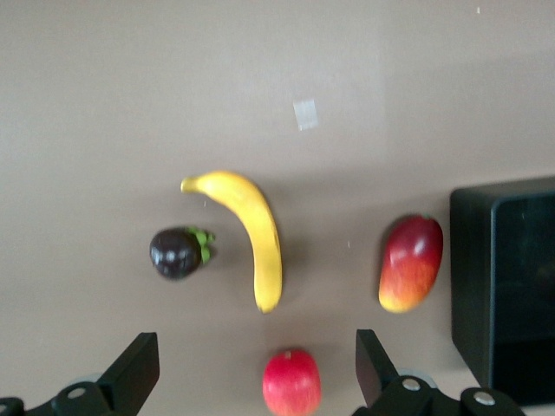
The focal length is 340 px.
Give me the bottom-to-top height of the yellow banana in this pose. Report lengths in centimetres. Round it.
4
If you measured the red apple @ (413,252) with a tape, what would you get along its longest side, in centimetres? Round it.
12
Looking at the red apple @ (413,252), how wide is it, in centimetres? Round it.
6
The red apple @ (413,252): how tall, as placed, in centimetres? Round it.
6
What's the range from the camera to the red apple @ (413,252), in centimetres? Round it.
37
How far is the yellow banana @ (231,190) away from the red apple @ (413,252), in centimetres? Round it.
21
